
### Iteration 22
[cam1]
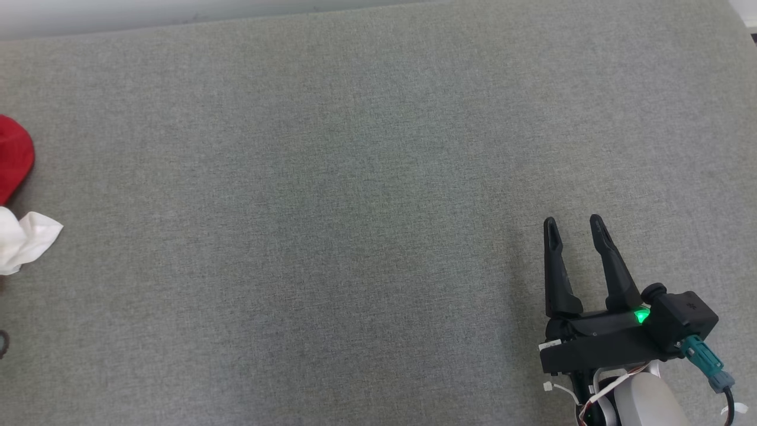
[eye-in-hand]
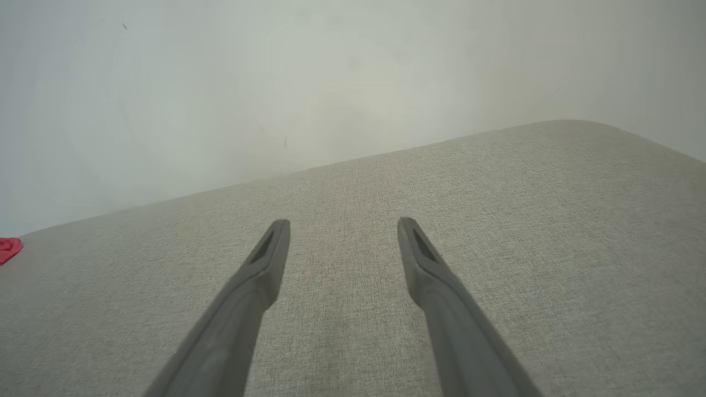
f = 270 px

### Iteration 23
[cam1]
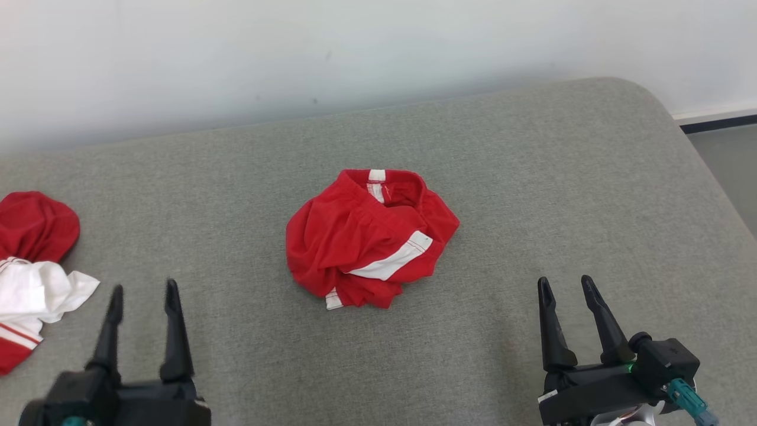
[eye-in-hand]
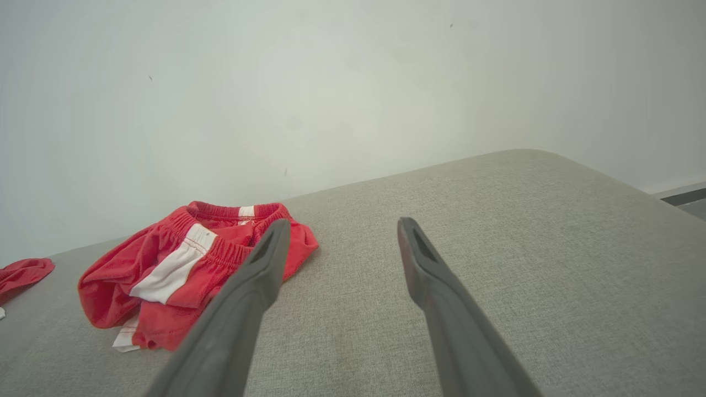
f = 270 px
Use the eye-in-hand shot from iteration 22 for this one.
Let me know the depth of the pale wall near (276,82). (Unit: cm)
45.3
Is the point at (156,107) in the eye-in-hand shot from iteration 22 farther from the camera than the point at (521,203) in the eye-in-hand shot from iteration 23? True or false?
true
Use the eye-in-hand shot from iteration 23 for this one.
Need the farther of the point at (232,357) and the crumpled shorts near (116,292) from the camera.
crumpled shorts near (116,292)
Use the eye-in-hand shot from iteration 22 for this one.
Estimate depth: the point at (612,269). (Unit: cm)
15.2
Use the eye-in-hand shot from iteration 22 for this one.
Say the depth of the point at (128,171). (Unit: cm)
53.7
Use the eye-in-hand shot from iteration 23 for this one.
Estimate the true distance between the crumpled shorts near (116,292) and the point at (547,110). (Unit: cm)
73.7
